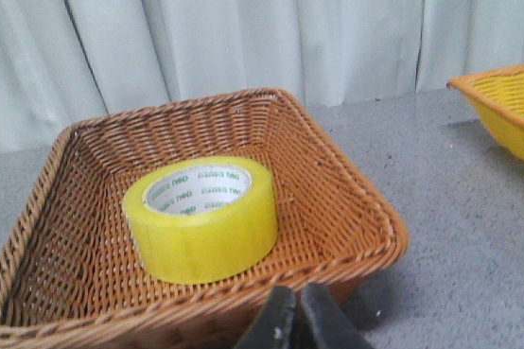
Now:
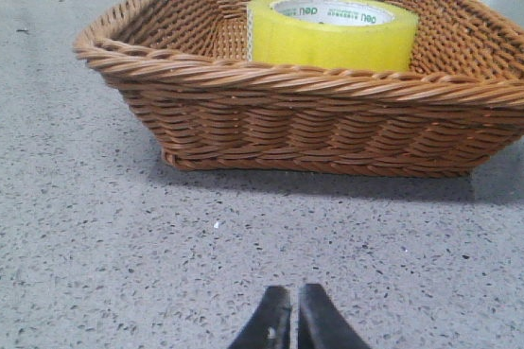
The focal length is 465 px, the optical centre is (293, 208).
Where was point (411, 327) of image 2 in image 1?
out of view
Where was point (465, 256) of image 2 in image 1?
out of view
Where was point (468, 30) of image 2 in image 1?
[317, 163]
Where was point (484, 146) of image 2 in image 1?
[342, 295]
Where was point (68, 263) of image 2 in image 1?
out of view
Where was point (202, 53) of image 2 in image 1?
[96, 230]
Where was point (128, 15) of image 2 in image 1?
[14, 262]
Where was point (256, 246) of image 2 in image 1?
out of view
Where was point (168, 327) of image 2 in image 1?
out of view
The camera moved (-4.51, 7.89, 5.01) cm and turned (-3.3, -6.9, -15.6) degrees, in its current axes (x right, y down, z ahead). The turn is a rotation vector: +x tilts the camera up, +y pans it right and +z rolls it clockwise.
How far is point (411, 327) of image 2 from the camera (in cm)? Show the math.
In image 1: out of view, so can't triangulate
Depth by eye ≈ 17.6 cm
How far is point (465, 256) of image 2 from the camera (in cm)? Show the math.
In image 1: out of view, so can't triangulate
Depth by eye ≈ 21.2 cm
